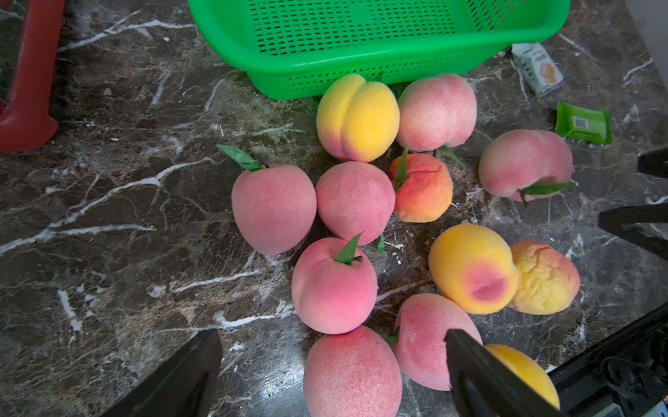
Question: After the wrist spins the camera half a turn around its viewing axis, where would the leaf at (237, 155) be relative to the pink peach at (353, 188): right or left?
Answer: right

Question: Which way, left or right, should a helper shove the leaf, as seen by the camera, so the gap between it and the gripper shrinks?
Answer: right

